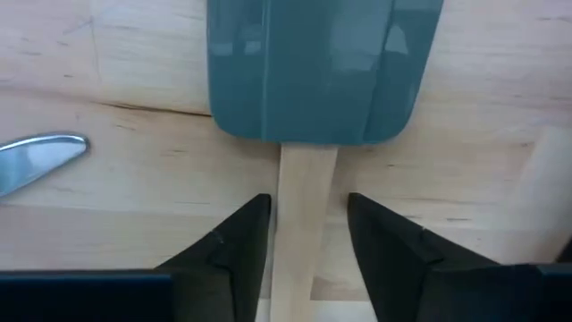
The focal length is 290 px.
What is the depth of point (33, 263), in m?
0.110
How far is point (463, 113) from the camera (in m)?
0.096
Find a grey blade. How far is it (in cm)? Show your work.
Location: (38, 153)
Edges: (28, 137), (46, 173)
Apparent size = √((46 − 28)² + (173 − 137)²) = 40 px
Real size ≈ 1.2 cm
Depth = focal length × real size / apparent size = 290 × 1.2 / 40 = 8.7 cm
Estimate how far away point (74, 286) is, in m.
0.035
